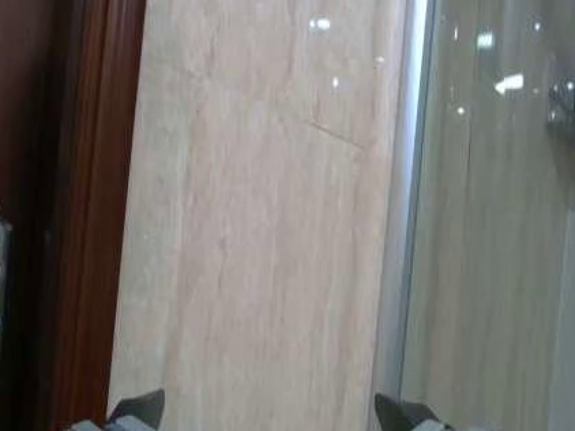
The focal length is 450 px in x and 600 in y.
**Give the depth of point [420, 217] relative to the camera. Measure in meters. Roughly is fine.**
0.84 m

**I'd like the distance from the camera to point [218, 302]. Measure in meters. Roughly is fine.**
0.61 m

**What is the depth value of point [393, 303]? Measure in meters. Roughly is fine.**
0.81 m

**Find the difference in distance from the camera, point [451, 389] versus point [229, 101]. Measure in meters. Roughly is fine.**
0.37 m

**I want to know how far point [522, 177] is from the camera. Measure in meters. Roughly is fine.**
1.15 m

